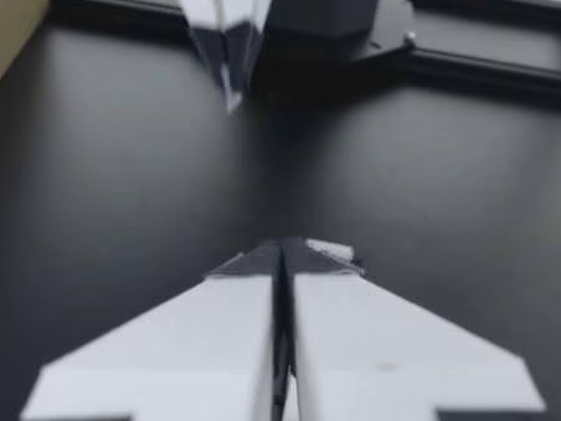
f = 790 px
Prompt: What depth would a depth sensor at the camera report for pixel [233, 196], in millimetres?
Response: 537 mm.

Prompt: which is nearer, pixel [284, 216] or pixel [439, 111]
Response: Pixel [284, 216].

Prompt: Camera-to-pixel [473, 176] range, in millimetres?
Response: 588 mm.

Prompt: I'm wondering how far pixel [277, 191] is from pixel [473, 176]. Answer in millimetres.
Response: 152 mm.

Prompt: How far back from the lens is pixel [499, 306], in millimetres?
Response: 485 mm.

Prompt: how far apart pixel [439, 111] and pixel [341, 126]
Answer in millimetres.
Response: 93 mm.

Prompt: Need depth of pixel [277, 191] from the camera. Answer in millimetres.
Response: 546 mm.

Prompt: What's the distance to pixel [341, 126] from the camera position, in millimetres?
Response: 620 mm.

